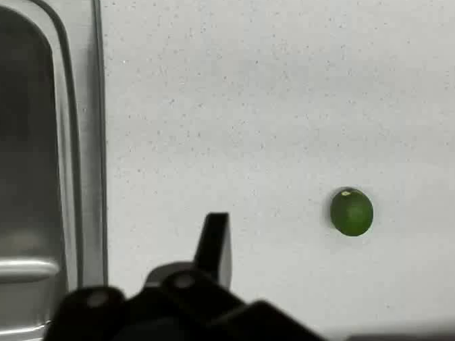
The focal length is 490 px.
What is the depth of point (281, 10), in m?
0.541
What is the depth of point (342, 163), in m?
0.654
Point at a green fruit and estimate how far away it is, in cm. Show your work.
Pixel: (350, 203)
Edges: (351, 188), (351, 235)
Apparent size = 235 - 188 = 47 px
Actual size ≈ 6.3 cm
Depth = focal length · actual size / apparent size = 490 · 6.3 / 47 = 65.7 cm
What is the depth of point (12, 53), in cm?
60.7
